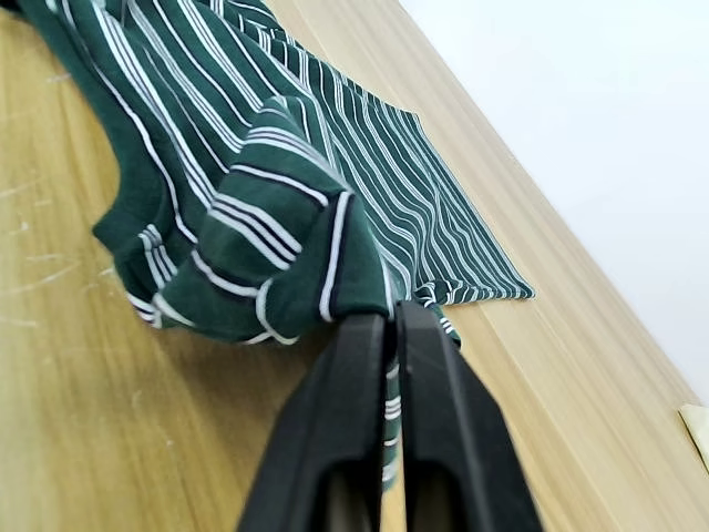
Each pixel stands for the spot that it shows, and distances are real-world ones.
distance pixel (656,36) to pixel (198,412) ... 80 cm.
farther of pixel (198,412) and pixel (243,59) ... Pixel (243,59).
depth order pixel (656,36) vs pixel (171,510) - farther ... Pixel (656,36).
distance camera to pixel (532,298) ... 37 cm.
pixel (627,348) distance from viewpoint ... 51 cm.
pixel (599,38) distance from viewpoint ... 57 cm.
